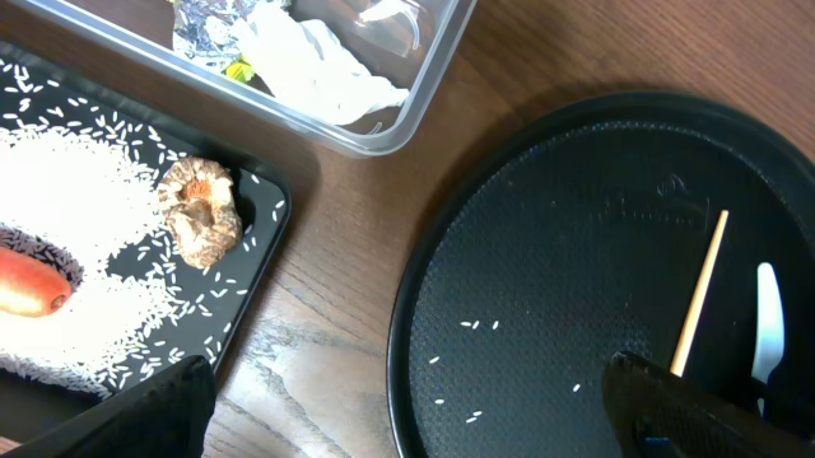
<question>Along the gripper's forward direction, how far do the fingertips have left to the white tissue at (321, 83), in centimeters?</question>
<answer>The white tissue at (321, 83) is 18.8 centimeters ahead.</answer>
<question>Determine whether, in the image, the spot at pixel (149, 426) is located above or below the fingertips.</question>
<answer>In the image, the spot at pixel (149, 426) is below the fingertips.</answer>
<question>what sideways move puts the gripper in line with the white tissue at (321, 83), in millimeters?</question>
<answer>Best guess: 53 millimeters left.</answer>
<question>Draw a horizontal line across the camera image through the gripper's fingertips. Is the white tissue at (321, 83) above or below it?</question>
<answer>The white tissue at (321, 83) appears above the gripper's fingertips in the camera image.</answer>
